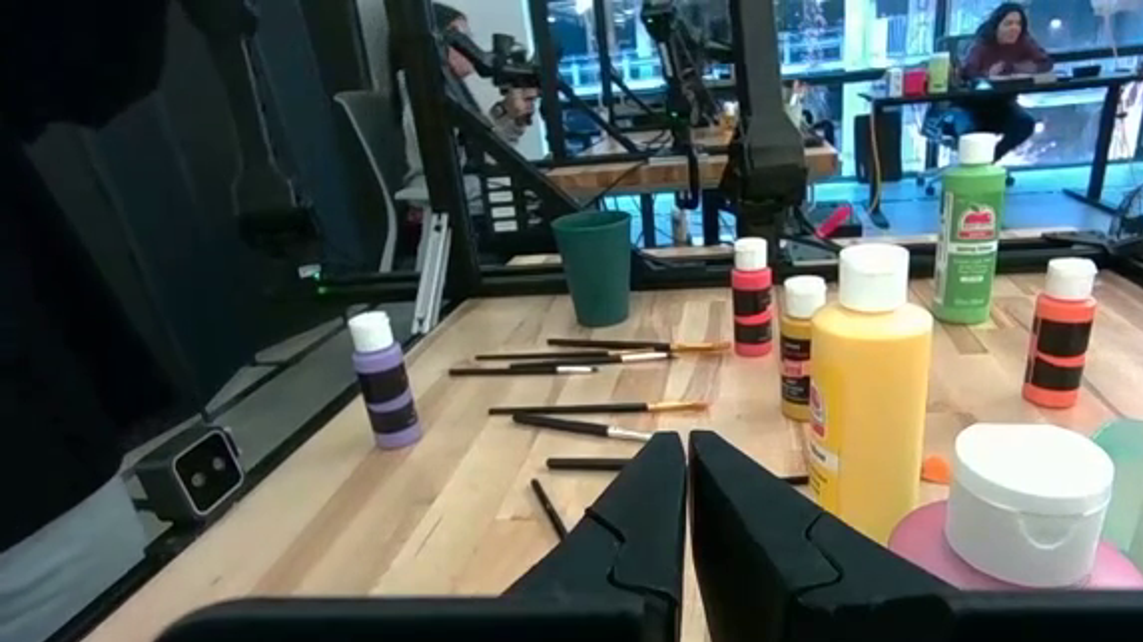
Along the camera's depth axis, the orange paint bottle located at (1066,302) relative to the tall yellow bottle located at (870,329) is farther.
Pushing the tall yellow bottle located at (870,329) to the purple bottle located at (380,355) moves it, in depth from the camera, farther
Relative to the orange paint bottle located at (1066,302), the tall yellow bottle located at (870,329) is on the left in the image.
Since the purple bottle located at (380,355) won't move, the orange paint bottle located at (1066,302) must go to the left in the image to meet it.
